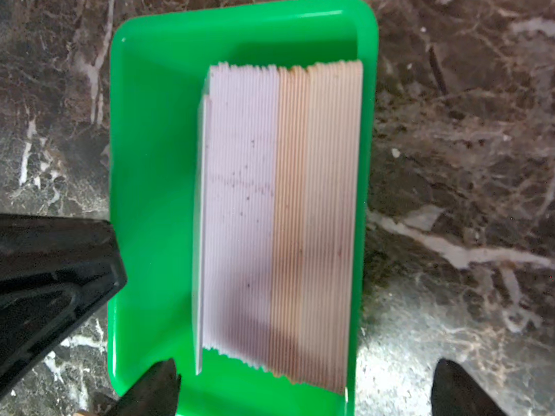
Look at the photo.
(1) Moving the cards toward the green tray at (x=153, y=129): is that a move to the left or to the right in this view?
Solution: Left
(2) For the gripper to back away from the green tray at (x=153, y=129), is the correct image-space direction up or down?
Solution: Down
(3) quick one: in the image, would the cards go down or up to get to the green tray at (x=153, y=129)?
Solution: Up
